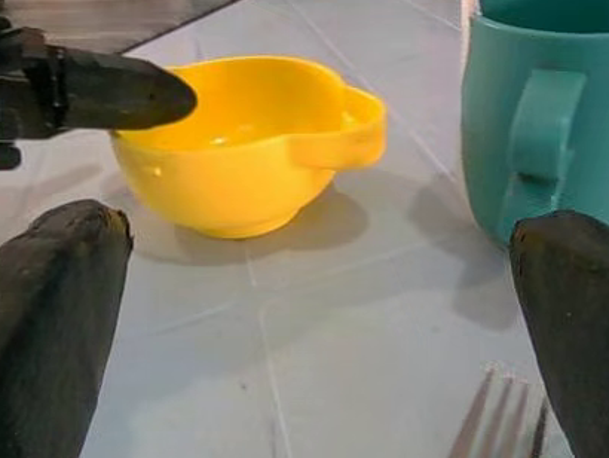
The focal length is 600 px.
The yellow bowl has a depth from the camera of 31.2 centimeters.
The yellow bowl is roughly 10.4 centimeters across.
